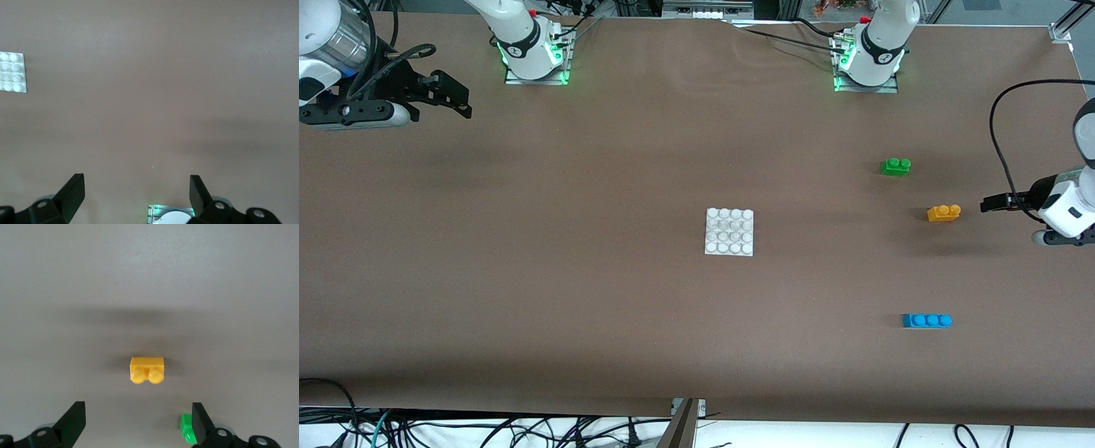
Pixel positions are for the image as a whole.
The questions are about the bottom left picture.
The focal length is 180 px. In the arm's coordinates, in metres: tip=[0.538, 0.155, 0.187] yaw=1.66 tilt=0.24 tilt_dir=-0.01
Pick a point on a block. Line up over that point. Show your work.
Block: pixel (147, 369)
Where the gripper would land: (147, 337)
Error right in the picture ≈ 0.000 m
Error up in the picture ≈ -0.047 m
Picture right, in the arm's axes = (cos(yaw), sin(yaw)) = (cos(1.66), sin(1.66)) = (-0.089, 0.996)
Picture up, in the arm's axes = (-sin(yaw), cos(yaw)) = (-0.996, -0.089)
Move = error right × picture right + error up × picture up = 0.000 × (-0.089, 0.996) + (-0.047) × (-0.996, -0.089) = (0.047, 0.004) m
Goal = tip + move = (0.538, 0.155) + (0.047, 0.004) = (0.585, 0.159) m
Length of the move = √(0.047² + 0.004²) = 0.047 m
Lined up already (within 0.02 m)? 0.047 ≥ 0.02, so no
